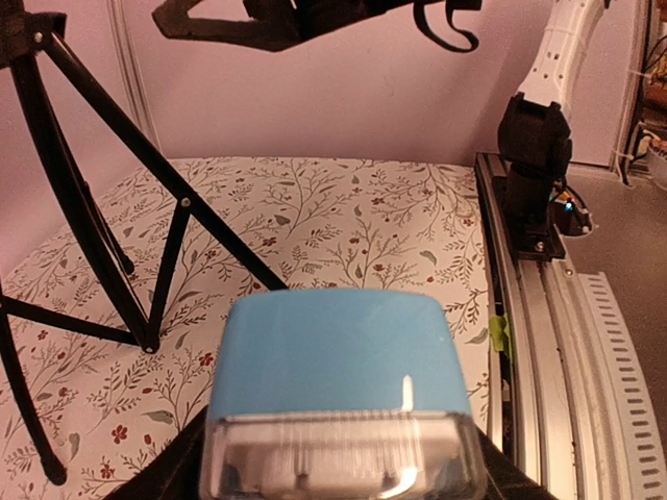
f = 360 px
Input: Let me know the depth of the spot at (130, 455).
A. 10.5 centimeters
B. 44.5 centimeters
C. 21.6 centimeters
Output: C. 21.6 centimeters
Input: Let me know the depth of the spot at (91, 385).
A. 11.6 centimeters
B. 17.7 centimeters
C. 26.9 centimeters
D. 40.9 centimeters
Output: C. 26.9 centimeters
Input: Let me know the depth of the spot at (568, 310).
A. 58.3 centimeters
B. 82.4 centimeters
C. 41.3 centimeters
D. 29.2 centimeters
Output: D. 29.2 centimeters
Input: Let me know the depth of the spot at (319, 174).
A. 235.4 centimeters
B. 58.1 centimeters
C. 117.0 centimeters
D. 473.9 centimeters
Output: B. 58.1 centimeters
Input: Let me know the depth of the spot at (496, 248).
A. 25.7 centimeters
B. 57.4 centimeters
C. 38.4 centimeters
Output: C. 38.4 centimeters
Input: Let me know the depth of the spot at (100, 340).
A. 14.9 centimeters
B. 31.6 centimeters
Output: B. 31.6 centimeters
